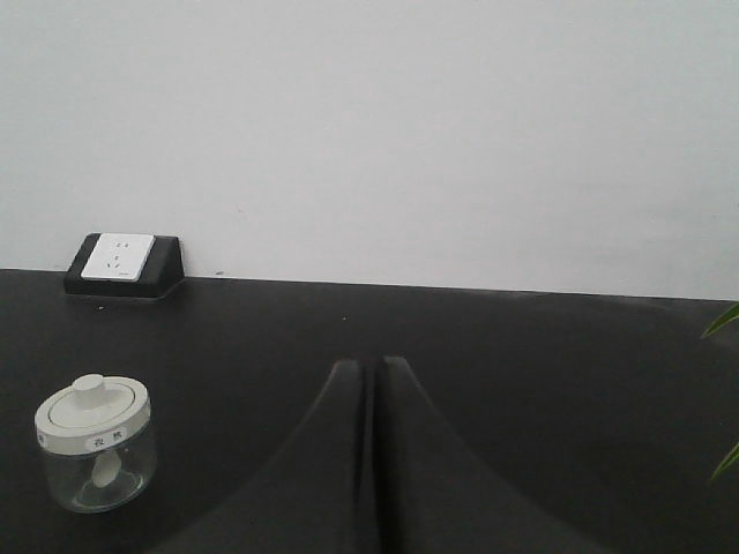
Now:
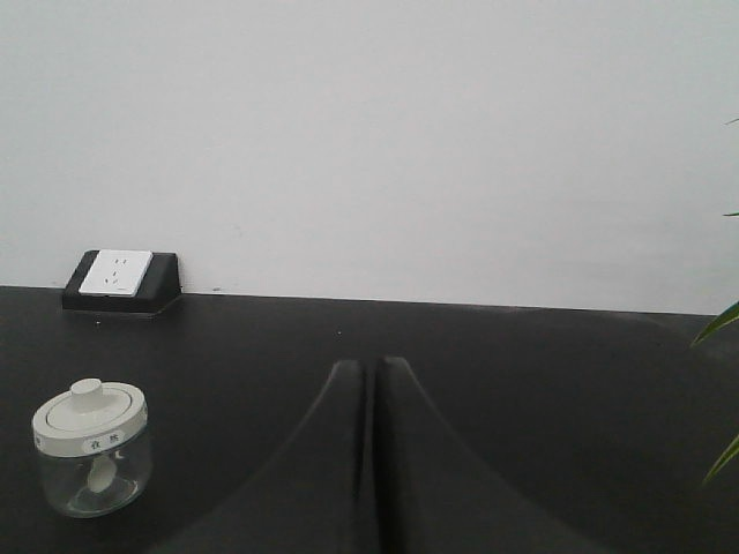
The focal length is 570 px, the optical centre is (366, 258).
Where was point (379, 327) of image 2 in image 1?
[383, 313]
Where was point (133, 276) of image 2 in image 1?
[135, 260]
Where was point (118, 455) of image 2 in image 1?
[123, 448]
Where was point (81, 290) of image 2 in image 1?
[83, 274]
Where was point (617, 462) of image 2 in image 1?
[624, 455]
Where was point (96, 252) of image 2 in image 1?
[97, 235]
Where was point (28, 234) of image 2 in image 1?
[28, 217]
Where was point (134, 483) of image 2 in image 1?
[139, 476]
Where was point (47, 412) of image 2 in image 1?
[50, 409]
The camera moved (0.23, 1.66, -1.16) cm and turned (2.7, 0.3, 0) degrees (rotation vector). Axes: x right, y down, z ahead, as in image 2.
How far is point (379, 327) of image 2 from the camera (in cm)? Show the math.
Match in image 1: (383, 313)
Lens distortion: small
Corrected for the turn = (383, 313) rotated by (-2.7, -0.3, 0) degrees = (380, 340)
Parallax in y = 340 - 327 = 13 px
Pixels from centre = 340 - 258 = 82 px
Depth = (focal length * move down - pixels from centre * move ahead) / parallax = (570 * 1.66 - 82 * (-1.16)) / 13 = (946.2 - (-95.12)) / 13 = 1041.32 / 13 = 80.1 cm
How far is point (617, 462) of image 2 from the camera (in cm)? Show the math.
Match in image 1: (624, 455)
Lens distortion: small
Corrected for the turn = (624, 455) rotated by (-2.7, -0.3, 0) degrees = (625, 485)
Parallax in y = 485 - 462 = 23 px
Pixels from centre = 485 - 258 = 227 px
Depth = (focal length * move down - pixels from centre * move ahead) / parallax = (570 * 1.66 - 227 * (-1.16)) / 23 = (946.2 - (-263.32)) / 23 = 1209.52 / 23 = 52.6 cm
